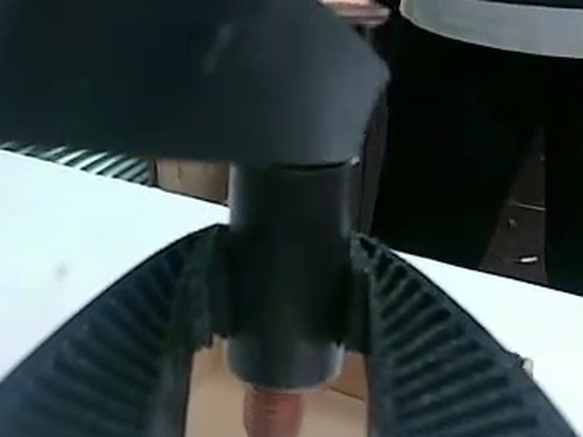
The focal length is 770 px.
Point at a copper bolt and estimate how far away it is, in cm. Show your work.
Location: (270, 413)
Endpoints: (244, 414), (301, 422)
Apparent size = √((301 - 244)² + (422 - 414)²) = 58 px
Real size ≈ 1.1 cm
Depth = focal length · real size / apparent size = 770 · 1.1 / 58 = 14.6 cm
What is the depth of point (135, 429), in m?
0.087
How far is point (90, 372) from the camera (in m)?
0.095
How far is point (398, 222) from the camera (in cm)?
89.1
